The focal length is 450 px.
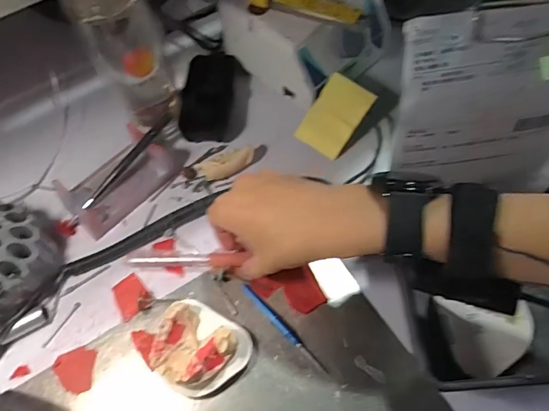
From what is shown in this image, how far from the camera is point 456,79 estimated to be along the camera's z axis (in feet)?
0.97

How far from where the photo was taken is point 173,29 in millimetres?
559

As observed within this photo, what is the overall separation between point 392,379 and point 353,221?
0.15 meters

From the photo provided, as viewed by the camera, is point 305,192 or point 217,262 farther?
point 217,262

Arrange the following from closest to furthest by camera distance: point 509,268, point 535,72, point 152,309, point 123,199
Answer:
point 509,268 → point 535,72 → point 152,309 → point 123,199

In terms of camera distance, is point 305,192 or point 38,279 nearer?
point 305,192

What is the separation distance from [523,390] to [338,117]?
11.11 inches

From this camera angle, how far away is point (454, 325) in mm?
350

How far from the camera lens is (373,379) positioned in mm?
353

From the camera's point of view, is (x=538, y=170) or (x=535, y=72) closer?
(x=535, y=72)

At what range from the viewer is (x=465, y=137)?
33.2cm

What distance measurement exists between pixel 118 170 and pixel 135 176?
0.70 inches

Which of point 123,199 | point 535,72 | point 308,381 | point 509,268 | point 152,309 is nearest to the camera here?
point 509,268

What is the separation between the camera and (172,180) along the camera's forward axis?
1.481 ft

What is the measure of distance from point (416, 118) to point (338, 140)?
0.441 feet

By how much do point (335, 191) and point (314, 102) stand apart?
187 millimetres

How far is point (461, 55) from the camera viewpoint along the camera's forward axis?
11.34 inches

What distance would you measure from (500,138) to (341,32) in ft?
0.61

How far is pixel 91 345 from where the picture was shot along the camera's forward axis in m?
0.38

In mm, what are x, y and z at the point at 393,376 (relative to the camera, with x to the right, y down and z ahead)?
(93, 135, 353)

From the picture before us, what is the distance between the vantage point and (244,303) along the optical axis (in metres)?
0.39

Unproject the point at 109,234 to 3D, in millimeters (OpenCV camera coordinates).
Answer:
(-159, 28, 433)

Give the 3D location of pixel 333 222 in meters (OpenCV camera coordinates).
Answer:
(0.038, 0.011, 0.290)
